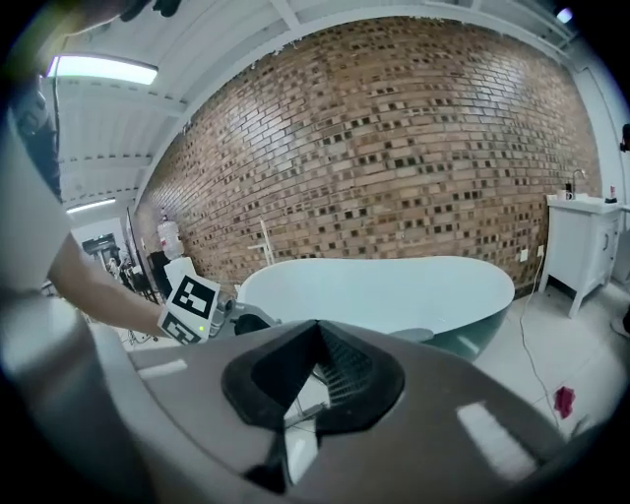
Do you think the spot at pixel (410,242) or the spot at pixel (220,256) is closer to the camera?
The spot at pixel (410,242).
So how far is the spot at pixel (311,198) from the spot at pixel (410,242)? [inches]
27.3 in.
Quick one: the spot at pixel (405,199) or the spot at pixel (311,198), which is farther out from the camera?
The spot at pixel (311,198).
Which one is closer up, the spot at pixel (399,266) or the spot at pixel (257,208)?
The spot at pixel (399,266).
